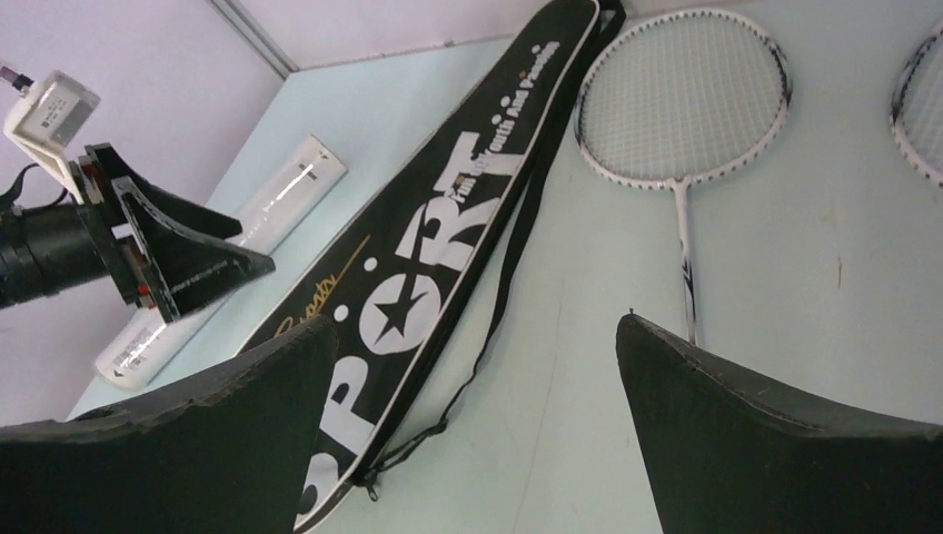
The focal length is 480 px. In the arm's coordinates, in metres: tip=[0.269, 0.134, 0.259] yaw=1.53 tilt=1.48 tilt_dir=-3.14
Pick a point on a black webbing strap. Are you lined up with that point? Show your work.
Black webbing strap: pixel (397, 455)
Going straight down, the gripper lands at: (629, 468)
Offset right in the picture ≈ -0.193 m
Offset up in the picture ≈ 0.026 m
Picture right, in the arm's axes = (cos(yaw), sin(yaw)) = (cos(1.53), sin(1.53)) = (0.041, 0.999)
Picture up, in the arm's axes = (-sin(yaw), cos(yaw)) = (-0.999, 0.041)
Move = offset right × picture right + offset up × picture up = -0.193 × (0.041, 0.999) + 0.026 × (-0.999, 0.041) = (-0.034, -0.192) m
Goal = tip + move = (0.269, 0.134) + (-0.034, -0.192) = (0.235, -0.058) m
Distance to move = √((-0.034)² + (-0.192)²) = 0.195 m
Lined up (within 0.02 m)? 0.195 ≥ 0.02, so no
